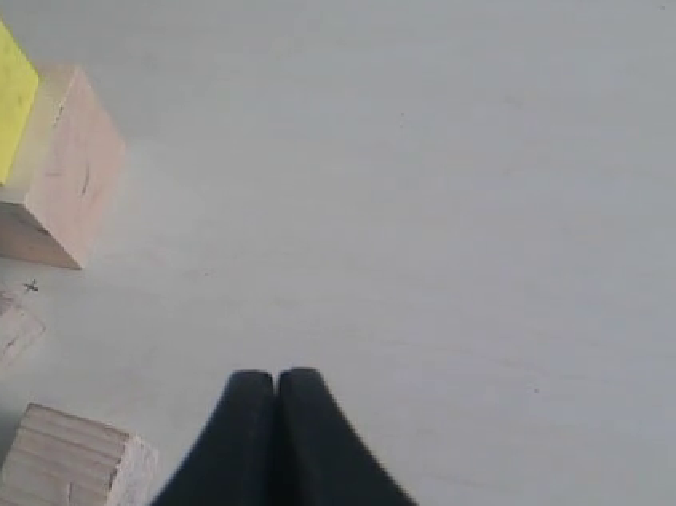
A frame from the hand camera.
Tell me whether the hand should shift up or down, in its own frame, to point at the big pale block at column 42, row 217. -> down
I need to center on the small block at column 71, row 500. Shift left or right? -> left
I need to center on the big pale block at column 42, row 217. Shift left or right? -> left
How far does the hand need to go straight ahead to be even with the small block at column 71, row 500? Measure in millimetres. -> 166
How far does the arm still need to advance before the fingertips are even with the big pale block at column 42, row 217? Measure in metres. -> 0.251
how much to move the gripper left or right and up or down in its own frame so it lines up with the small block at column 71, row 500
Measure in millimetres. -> left 80, then down 154
